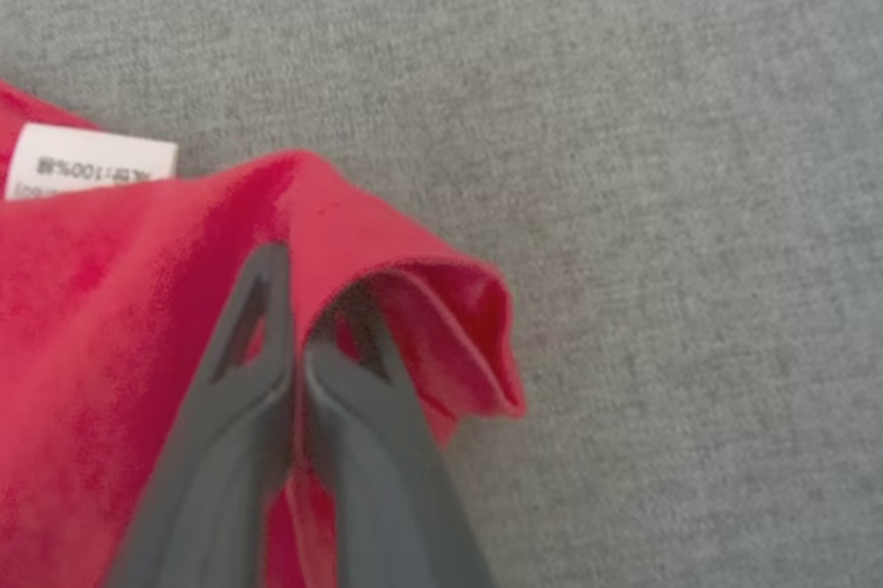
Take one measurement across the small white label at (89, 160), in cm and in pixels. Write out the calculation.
Real size ≈ 2.7 cm
Edges: (11, 160), (176, 160)
Size in the image = 176 − 11 = 165 px
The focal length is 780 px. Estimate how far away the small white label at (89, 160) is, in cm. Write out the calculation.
Distance from the camera = focal length × real size / size in the image = 780 × 2.7 / 165 = 12.8 cm
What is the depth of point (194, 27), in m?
0.14
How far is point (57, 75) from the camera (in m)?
0.15
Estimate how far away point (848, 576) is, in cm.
10.9
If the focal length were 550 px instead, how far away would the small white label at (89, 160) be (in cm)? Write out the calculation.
Distance from the camera = focal length × real size / size in the image = 550 × 2.7 / 165 = 9.0 cm
